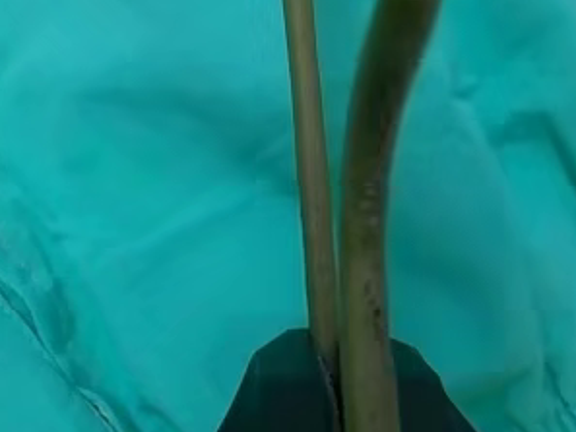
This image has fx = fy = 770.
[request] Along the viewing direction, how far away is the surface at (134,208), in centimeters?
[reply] It's roughly 13.0 centimeters from the lens.
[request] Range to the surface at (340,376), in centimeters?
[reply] It's 7.3 centimeters away.
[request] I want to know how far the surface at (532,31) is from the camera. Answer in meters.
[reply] It's 0.132 meters away.
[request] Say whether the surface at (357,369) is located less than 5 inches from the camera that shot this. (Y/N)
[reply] Y
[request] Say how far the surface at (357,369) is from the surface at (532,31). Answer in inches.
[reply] It's about 3.3 inches.
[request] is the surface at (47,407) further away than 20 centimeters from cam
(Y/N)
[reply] N
